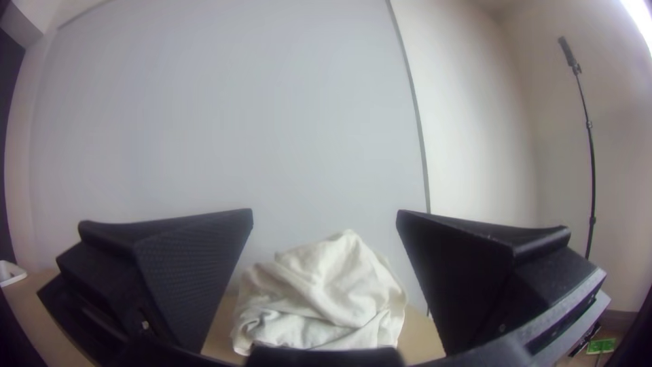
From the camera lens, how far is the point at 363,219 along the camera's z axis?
0.725 meters

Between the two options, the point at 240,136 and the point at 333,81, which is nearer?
the point at 240,136

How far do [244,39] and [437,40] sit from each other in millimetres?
837

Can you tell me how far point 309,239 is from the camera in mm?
678

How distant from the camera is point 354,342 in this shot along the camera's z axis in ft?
0.665

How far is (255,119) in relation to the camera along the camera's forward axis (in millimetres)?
676

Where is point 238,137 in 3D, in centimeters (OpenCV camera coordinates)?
(-26.1, -5.4, 65.8)

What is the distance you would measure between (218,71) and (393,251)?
84.0cm

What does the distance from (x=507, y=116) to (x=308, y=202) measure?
3.734ft

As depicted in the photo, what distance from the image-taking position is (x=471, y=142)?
2.882 feet

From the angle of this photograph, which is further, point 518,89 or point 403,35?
point 518,89

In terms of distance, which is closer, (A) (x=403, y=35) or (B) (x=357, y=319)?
(B) (x=357, y=319)

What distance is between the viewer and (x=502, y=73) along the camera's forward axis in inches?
40.01

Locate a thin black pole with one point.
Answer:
(593, 163)

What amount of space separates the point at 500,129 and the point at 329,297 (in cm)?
116.8

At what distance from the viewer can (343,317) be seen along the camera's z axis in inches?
8.67

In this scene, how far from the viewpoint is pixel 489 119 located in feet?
3.048

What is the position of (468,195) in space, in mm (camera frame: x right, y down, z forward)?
(598, 168, 846)
